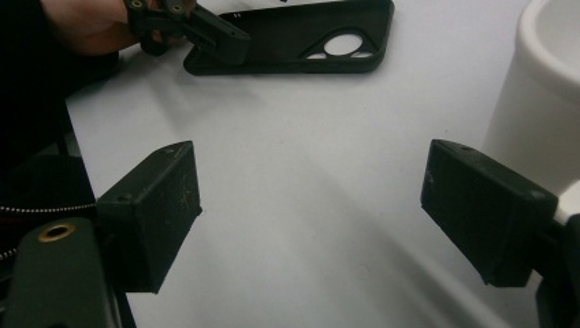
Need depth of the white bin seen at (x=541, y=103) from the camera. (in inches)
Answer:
I'd say 2.7 inches.
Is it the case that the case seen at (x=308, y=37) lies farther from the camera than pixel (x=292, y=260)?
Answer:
Yes
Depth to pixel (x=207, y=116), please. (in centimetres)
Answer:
The depth is 22.0 centimetres.
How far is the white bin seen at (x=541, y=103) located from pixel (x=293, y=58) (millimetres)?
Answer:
I get 180 millimetres.
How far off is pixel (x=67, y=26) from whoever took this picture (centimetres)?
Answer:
23.7 centimetres.
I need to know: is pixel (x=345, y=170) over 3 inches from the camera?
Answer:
Yes
